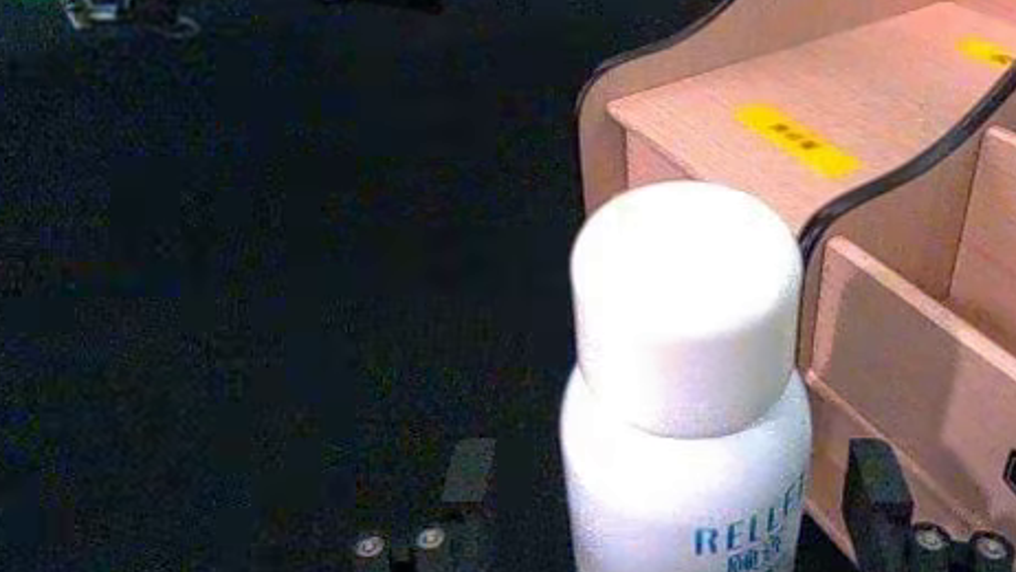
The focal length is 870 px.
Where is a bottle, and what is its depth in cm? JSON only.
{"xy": [685, 416], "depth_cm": 12.9}
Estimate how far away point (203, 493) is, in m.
0.273
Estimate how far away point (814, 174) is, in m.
0.261
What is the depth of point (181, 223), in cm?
39.9
